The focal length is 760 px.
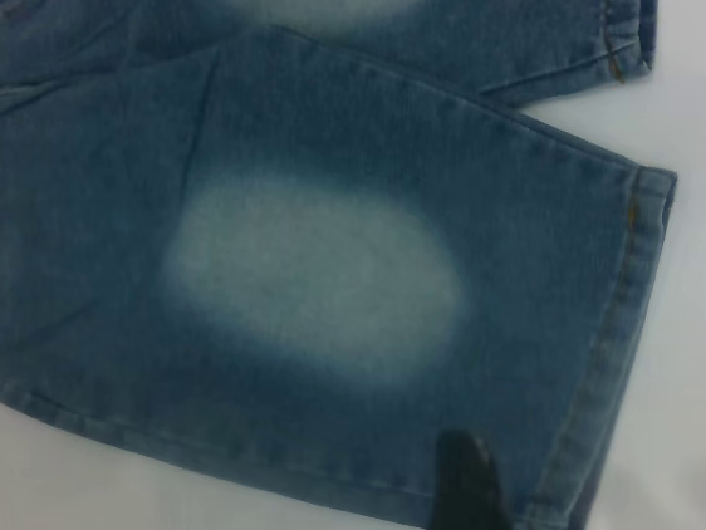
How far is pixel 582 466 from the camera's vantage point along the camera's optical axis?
13.34 inches

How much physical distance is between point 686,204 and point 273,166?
208 mm

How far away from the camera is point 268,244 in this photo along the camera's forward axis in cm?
41.0

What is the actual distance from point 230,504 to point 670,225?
0.254m

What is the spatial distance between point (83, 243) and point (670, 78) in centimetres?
32.7

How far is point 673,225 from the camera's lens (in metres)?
0.356

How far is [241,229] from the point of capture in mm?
417

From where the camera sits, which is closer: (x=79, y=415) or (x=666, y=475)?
(x=666, y=475)

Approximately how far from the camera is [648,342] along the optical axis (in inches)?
13.69

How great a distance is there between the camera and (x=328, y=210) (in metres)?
0.404

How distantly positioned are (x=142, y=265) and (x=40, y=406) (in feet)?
0.330

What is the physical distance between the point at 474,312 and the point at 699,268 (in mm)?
101

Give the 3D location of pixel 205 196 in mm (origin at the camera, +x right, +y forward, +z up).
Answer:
(-83, 428, 38)

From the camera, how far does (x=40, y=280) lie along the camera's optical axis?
45.2 cm

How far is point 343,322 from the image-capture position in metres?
0.388

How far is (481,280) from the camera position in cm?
37.2

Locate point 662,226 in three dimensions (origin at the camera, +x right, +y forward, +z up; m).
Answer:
(0.141, 0.353, 0.017)

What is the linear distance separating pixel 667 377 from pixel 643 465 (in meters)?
0.040

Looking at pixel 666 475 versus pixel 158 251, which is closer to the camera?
pixel 666 475

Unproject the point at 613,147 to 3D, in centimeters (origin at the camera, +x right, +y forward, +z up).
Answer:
(12.5, 37.3, 5.6)
